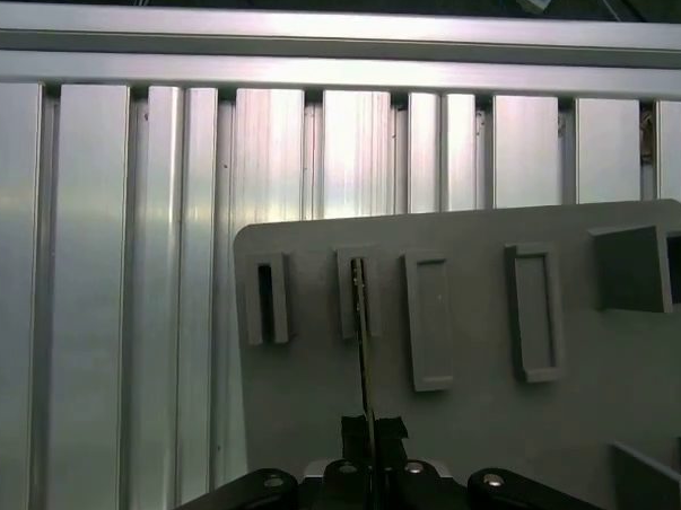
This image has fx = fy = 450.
Length of the straight line joining pixel [195, 504] and pixel [179, 102], in cm? Straight line: 17.4 cm.
I want to know how far pixel [202, 501] is from the camera. Measure in cm. I'd estimate 9.7 cm.
Find the distance between pixel [619, 179] and pixel [279, 387]. Measure in cm. 18.5 cm or so.
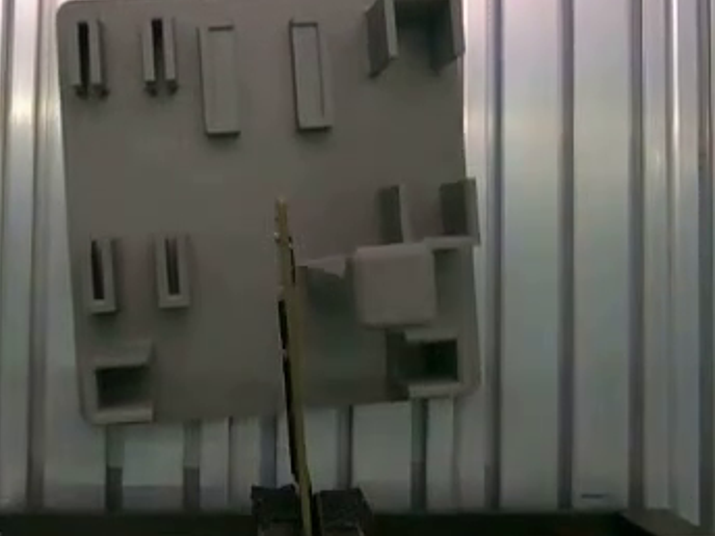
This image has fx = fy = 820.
Length of the straight line joining pixel [84, 121] and pixel [142, 119], in cm? Straight line: 3.0 cm.
I want to know how far pixel [574, 397] is from the camera. Measure in cm. I'd estimate 46.1 cm.
Find the distance between pixel [202, 470] and pixel [659, 5]. Measure in cm. 35.3 cm or so.
